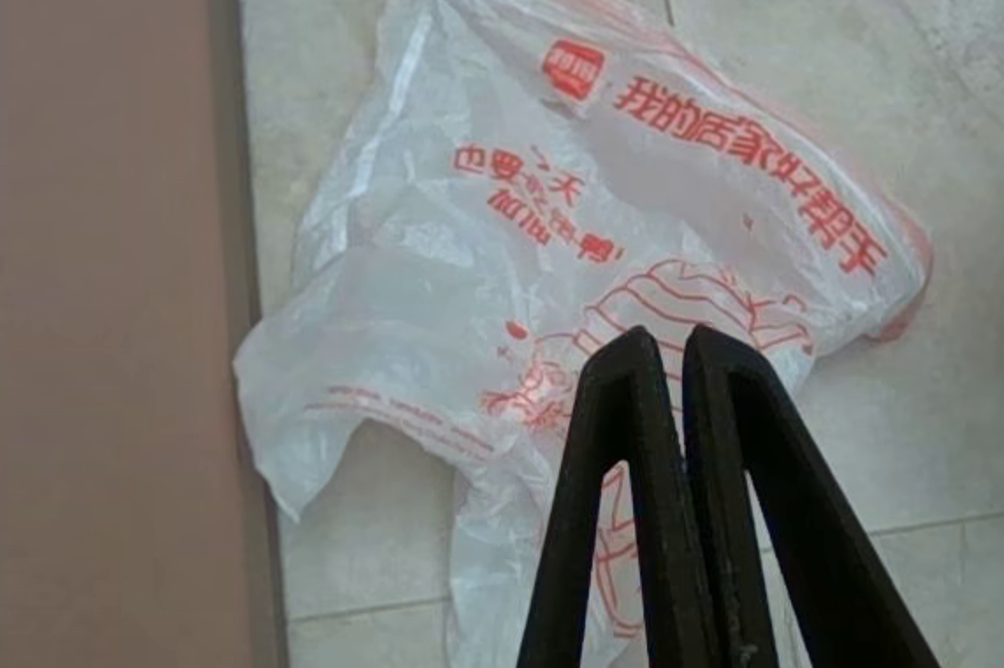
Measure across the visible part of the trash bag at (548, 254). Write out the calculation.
Physical size ≈ 38.1 cm
Opposite edges: (292, 516), (723, 77)
Size in the image = √((723 - 292)² + (516 - 77)²) = 615 px
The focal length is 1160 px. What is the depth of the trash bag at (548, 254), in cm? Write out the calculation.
Depth = focal length × physical size / size in the image = 1160 × 38.1 / 615 = 71.9 cm
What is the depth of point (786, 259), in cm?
68.5
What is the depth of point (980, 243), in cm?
78.0
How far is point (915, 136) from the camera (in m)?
0.808
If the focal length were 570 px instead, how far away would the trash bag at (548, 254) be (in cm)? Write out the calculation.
Depth = focal length × physical size / size in the image = 570 × 38.1 / 615 = 35.3 cm
